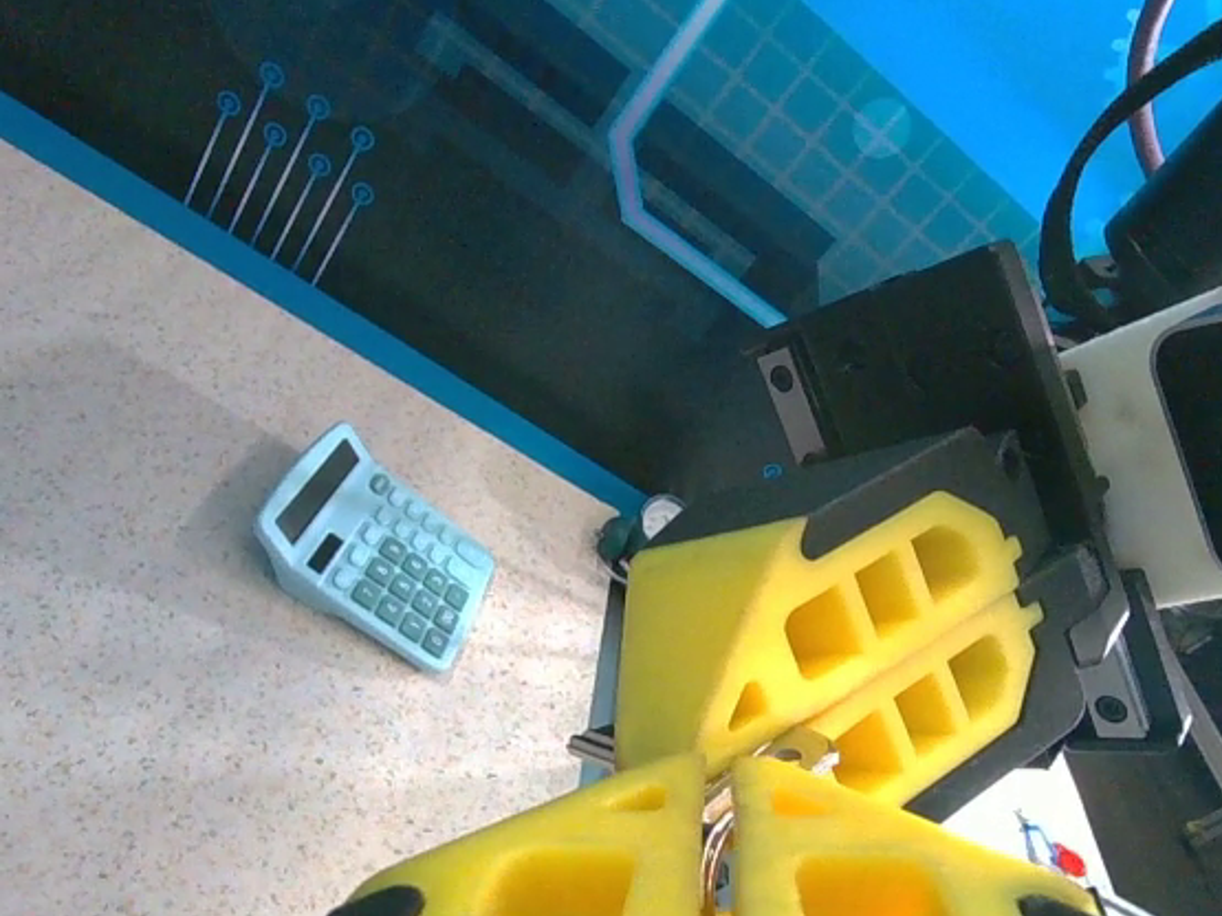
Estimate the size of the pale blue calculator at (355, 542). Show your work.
True size ~ 14.6 cm
Edge pixels: (285, 478), (463, 641)
Size in the image = sqrt((463 - 285)**2 + (641 - 478)**2) = 241 px
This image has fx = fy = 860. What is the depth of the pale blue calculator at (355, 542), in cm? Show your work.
Depth = focal length * true size / size in the image = 860 * 14.6 / 241 = 52.1 cm
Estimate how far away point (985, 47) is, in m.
0.610
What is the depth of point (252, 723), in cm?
43.6
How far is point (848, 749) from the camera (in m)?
0.124
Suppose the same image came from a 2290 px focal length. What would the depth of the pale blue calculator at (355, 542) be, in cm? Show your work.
Depth = focal length * true size / size in the image = 2290 * 14.6 / 241 = 138.7 cm
